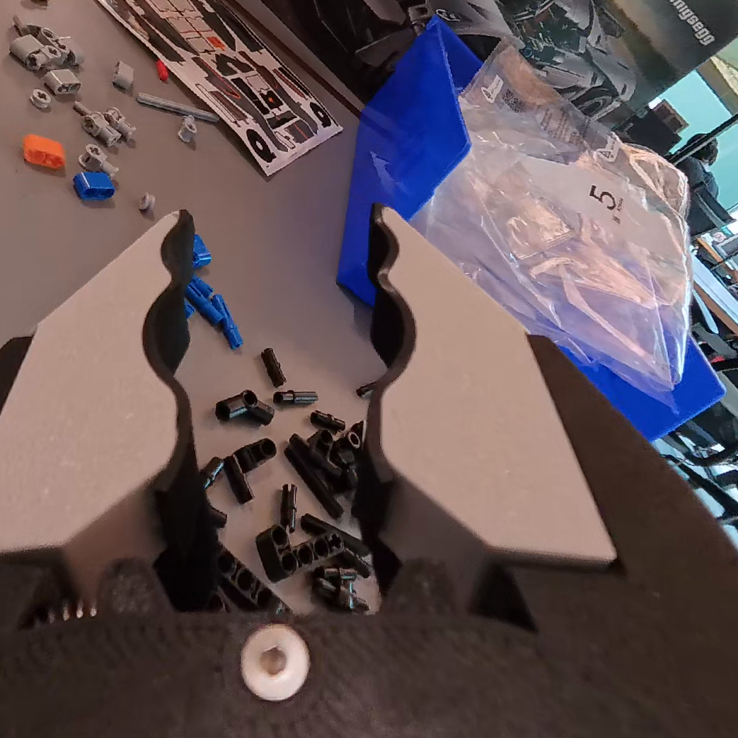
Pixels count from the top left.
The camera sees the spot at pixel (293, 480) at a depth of 8.7 in.
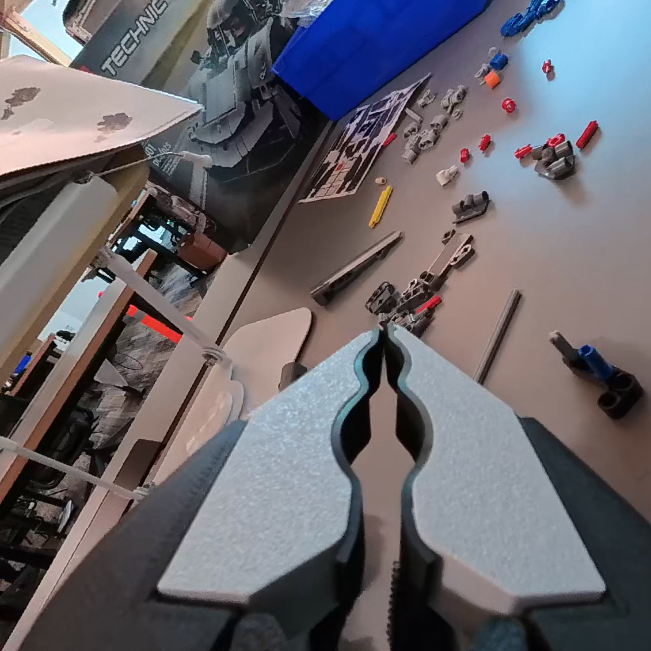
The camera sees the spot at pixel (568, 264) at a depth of 8.1 in.
